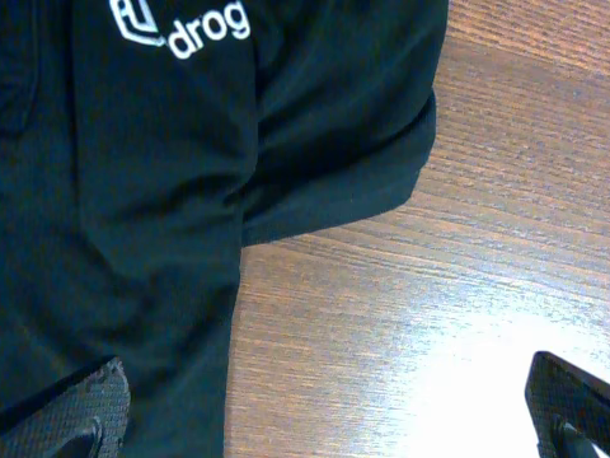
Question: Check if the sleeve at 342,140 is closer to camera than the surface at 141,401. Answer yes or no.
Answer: Yes.

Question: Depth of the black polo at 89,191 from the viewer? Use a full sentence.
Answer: Measured from the camera, the black polo at 89,191 is 0.155 meters away.

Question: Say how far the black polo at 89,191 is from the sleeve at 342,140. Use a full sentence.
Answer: In the real scene, the black polo at 89,191 and the sleeve at 342,140 are separated by 0.096 meters, point to point.

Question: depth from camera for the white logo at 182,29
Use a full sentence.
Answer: From the lens, the white logo at 182,29 is about 0.145 meters away.

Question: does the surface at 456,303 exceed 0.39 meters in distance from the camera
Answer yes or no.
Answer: No.

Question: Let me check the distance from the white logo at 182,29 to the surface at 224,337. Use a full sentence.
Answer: The direct distance between the white logo at 182,29 and the surface at 224,337 works out to 0.125 meters.

